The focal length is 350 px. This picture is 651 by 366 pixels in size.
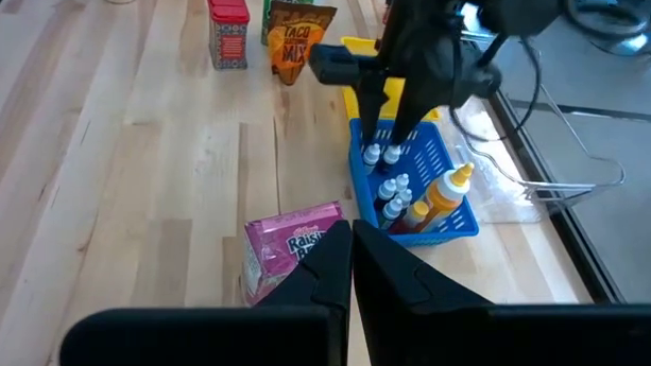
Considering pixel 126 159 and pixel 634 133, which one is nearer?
pixel 126 159

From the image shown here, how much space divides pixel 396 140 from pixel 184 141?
0.797 ft

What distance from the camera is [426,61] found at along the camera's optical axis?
0.922 ft

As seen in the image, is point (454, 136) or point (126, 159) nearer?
point (126, 159)

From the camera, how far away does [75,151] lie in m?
0.364

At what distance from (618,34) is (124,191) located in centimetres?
357.4

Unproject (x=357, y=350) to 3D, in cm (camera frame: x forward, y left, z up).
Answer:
(31.5, -2.9, -15.3)

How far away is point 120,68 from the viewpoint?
1.448 feet

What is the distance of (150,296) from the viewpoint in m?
0.303

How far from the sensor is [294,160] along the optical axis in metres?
0.420

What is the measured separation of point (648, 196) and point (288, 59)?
2.251 m

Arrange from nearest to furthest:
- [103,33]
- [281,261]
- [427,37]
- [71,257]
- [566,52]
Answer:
[281,261] → [427,37] → [71,257] → [103,33] → [566,52]

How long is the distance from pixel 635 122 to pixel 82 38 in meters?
2.904

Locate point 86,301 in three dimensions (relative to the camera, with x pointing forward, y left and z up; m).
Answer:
(0.290, 0.201, -0.100)

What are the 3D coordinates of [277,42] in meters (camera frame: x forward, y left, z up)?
(0.447, 0.062, 0.182)

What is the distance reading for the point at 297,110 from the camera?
1.535 ft

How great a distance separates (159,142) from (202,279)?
0.561 ft

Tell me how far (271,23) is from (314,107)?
0.119 m

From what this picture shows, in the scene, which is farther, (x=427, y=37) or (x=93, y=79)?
(x=93, y=79)

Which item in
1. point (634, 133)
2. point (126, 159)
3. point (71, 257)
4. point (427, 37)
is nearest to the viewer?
point (427, 37)

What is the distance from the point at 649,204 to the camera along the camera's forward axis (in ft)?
5.900

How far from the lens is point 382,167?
1.412 feet

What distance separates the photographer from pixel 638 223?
170.1cm
